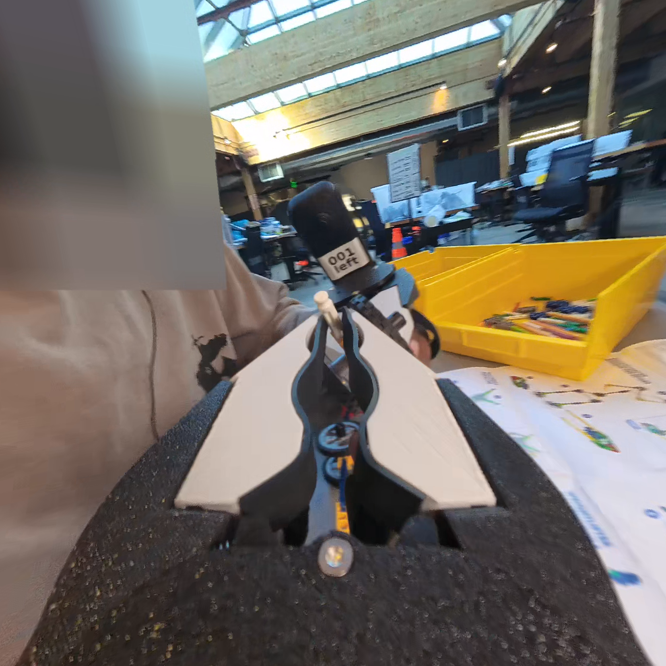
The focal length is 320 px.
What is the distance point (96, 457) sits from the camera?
212 mm

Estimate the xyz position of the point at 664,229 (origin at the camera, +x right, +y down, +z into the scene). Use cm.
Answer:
(376.0, -115.9, 365.6)

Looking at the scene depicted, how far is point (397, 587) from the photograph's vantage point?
0.046m

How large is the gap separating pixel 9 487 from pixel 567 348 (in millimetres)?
450

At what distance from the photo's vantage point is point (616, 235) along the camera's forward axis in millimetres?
3570

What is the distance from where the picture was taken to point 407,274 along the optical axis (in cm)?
25.7

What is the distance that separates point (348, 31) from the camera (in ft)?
15.256

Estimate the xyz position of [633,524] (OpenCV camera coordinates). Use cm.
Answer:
(19.2, 12.3, 19.8)

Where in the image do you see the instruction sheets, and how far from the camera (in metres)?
[621,441], 0.260 metres

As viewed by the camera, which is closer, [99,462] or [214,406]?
[214,406]

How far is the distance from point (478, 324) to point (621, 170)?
13.411 ft

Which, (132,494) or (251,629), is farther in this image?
(132,494)

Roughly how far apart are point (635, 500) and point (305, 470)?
0.270 meters

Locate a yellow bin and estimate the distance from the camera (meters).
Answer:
[559, 307], 0.512 meters

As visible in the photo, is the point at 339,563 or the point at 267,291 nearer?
the point at 339,563

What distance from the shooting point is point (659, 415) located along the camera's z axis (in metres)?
0.277

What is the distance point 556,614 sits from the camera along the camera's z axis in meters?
0.043

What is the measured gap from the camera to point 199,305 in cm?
36.3

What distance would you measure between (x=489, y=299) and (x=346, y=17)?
584.2cm
